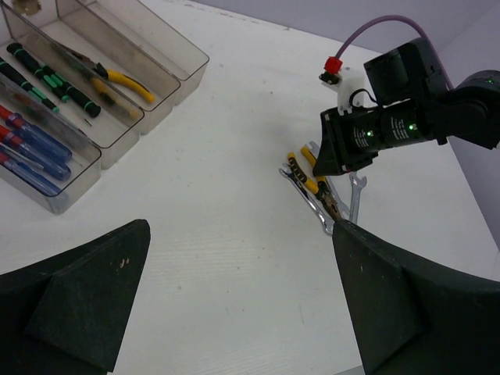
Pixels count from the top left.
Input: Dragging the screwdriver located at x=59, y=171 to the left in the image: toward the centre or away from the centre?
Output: away from the centre
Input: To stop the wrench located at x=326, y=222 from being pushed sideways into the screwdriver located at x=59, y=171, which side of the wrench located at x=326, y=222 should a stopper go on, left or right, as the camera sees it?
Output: left
